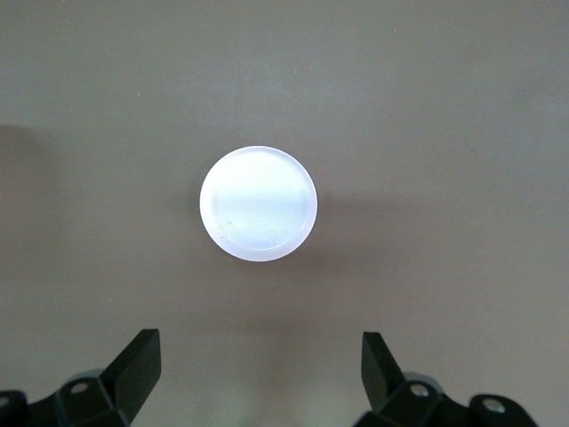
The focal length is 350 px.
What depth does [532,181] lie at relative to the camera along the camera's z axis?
55.5cm

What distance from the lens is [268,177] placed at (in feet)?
1.791

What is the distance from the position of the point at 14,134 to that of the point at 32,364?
1.342 ft

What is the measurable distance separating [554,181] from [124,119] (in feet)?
2.278

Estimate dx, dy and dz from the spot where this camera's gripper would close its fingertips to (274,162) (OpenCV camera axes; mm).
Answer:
(-9, -142, 375)

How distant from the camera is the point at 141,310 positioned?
600 mm

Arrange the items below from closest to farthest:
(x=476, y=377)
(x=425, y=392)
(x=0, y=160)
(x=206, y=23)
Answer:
1. (x=425, y=392)
2. (x=206, y=23)
3. (x=0, y=160)
4. (x=476, y=377)

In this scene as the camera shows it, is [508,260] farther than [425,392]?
Yes

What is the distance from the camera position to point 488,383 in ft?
2.076

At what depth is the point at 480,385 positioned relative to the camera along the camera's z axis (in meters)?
0.633

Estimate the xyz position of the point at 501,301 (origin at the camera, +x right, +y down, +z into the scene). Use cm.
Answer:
(37.9, 15.2, 60.0)

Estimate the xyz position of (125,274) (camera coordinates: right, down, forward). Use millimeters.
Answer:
(-275, 102, 585)

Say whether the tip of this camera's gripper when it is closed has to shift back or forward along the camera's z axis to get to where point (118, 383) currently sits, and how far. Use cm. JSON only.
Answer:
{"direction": "back", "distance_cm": 5.0}

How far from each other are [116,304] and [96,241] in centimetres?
11.7

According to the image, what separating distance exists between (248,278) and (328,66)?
0.364m

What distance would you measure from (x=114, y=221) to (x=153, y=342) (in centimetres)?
48.0

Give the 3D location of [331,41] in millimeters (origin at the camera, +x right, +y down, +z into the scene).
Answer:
(66, -258, 509)

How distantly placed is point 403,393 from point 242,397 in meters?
0.618

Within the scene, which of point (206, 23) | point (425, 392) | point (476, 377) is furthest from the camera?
point (476, 377)

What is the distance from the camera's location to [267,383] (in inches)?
24.89

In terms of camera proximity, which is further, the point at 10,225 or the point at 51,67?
the point at 10,225

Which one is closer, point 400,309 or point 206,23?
point 206,23

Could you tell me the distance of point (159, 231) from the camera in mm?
570

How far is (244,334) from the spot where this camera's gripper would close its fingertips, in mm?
476

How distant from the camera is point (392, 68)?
0.518 metres

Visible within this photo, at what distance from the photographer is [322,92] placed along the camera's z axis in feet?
1.722

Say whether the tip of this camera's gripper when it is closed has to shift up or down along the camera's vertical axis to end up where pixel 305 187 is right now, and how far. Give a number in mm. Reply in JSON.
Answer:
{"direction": "up", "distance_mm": 103}
